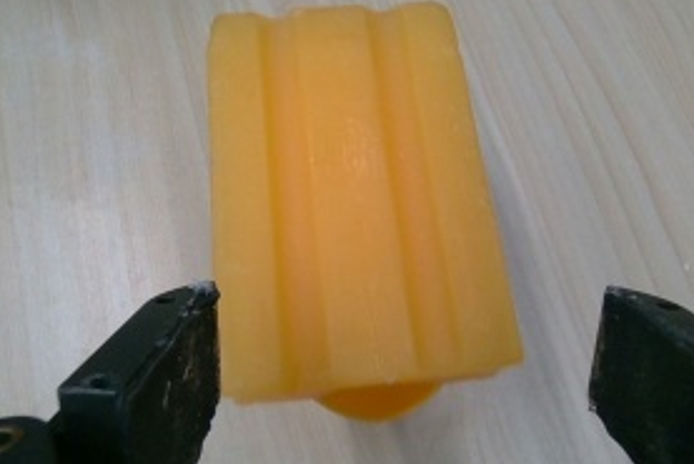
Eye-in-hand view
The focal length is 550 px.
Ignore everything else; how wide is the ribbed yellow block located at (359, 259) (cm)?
7.1 cm

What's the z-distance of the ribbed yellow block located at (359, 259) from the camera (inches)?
5.3 in

